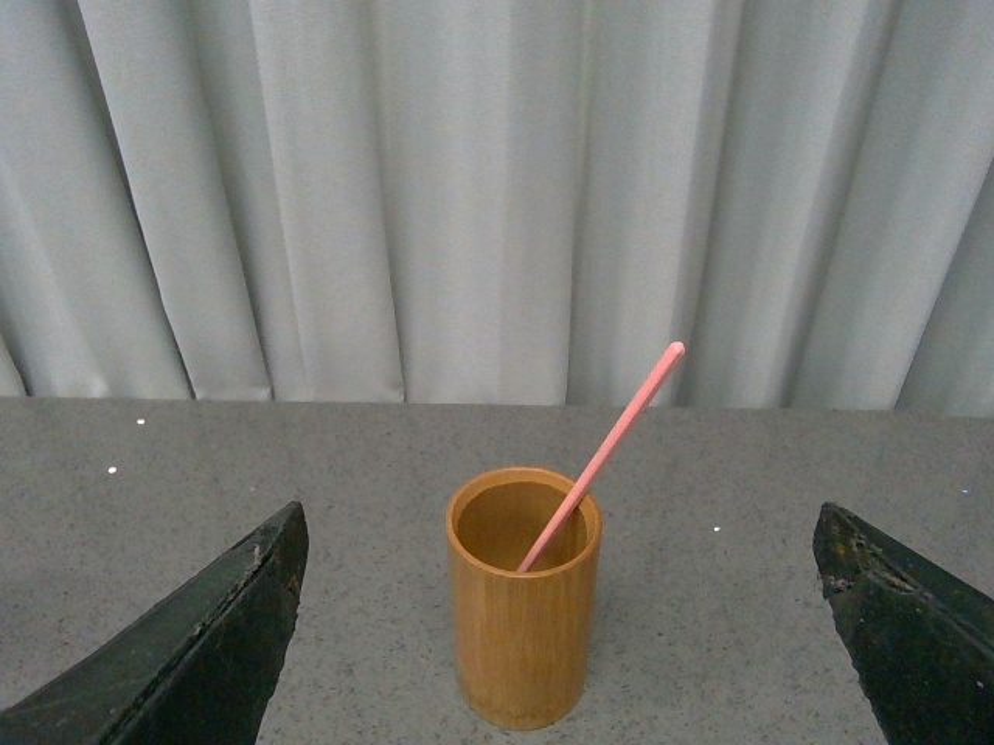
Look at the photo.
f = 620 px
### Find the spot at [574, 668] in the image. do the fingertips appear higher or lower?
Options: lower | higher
higher

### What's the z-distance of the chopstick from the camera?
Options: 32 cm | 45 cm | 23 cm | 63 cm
32 cm

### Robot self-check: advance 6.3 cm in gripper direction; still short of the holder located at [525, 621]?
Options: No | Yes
Yes

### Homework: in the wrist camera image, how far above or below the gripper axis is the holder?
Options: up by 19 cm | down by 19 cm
down by 19 cm

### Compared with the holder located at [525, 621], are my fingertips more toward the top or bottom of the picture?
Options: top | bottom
top

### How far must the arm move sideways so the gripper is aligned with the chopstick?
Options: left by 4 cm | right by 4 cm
right by 4 cm

